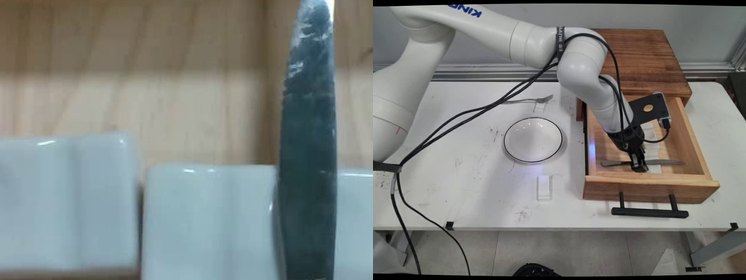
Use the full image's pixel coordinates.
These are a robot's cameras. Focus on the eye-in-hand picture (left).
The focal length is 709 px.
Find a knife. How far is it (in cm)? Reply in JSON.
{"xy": [306, 147], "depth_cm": 21.9}
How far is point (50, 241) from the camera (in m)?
0.226
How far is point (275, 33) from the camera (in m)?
0.260
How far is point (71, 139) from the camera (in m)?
0.230
